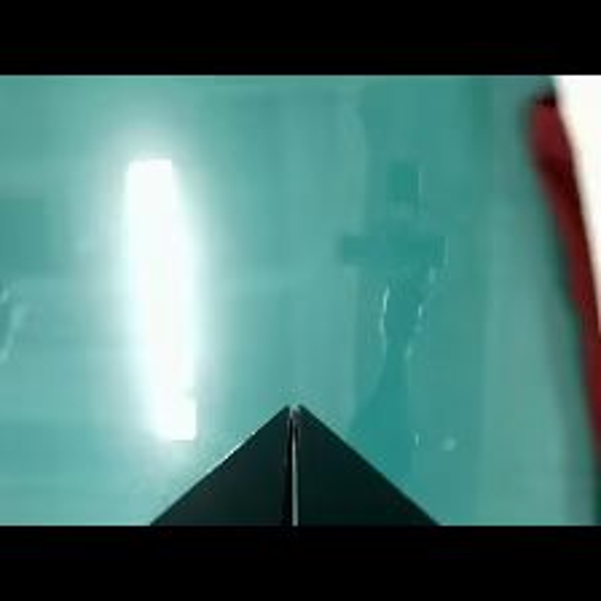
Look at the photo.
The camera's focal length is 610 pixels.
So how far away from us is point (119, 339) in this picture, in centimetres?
44.7 centimetres

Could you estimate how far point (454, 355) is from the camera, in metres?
0.425 metres

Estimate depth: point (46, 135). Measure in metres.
0.440 metres

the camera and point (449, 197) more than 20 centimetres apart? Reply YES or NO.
YES

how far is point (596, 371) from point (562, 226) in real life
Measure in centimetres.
10.1 centimetres

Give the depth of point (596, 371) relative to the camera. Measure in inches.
16.5 inches

